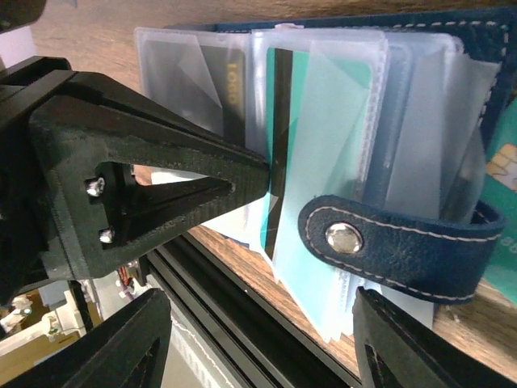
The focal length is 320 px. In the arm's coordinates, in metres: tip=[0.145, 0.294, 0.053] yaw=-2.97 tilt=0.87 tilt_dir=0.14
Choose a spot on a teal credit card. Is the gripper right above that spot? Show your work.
Teal credit card: pixel (499, 191)
Spot straight below the gripper: (312, 277)
Error right in the image ≈ 0.039 m
Error up in the image ≈ 0.040 m
Image right, in the arm's axes = (cos(yaw), sin(yaw)) = (cos(-2.97), sin(-2.97)) = (-0.985, -0.171)
Image up, in the arm's axes = (-sin(yaw), cos(yaw)) = (0.171, -0.985)
Move = error right × image right + error up × image up = 0.039 × (-0.985, -0.171) + 0.040 × (0.171, -0.985) = (-0.032, -0.046) m
Goal = tip + move = (0.145, 0.294) + (-0.032, -0.046) = (0.113, 0.248) m
Length of the move = √((-0.032)² + (-0.046)²) = 0.056 m
Lined up (within 0.02 m)? 0.056 ≥ 0.02, so no
